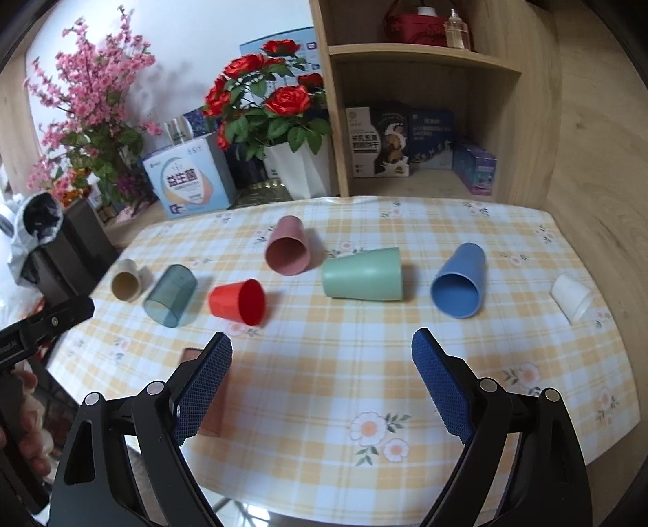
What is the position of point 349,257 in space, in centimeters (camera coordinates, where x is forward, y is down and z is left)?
(33.4, -0.8, -3.4)

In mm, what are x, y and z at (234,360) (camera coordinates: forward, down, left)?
(300, 127, 118)

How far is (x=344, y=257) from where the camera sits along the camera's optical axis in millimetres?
338

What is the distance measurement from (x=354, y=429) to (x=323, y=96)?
57.2 centimetres

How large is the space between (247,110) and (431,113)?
538 millimetres

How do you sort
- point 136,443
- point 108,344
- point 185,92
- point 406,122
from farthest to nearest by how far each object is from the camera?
point 185,92 → point 406,122 → point 108,344 → point 136,443

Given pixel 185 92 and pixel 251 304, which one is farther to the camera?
pixel 185 92

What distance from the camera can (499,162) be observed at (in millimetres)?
494

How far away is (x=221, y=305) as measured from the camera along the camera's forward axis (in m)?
0.32

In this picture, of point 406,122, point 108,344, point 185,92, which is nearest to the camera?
point 108,344

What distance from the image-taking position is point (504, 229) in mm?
424

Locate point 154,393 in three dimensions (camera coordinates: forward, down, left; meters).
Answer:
(0.062, 0.043, 0.057)

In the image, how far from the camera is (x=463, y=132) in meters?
0.67

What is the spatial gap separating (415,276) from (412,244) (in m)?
0.08

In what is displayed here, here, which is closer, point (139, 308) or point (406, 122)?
point (139, 308)

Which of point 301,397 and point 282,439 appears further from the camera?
point 301,397

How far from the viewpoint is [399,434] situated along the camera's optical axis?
8.10 inches

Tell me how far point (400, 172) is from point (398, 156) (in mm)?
50

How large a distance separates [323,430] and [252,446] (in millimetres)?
81

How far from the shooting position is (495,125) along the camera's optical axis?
465mm

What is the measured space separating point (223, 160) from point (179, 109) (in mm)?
421

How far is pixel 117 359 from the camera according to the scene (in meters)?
0.31

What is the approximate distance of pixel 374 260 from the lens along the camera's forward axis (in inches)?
12.28
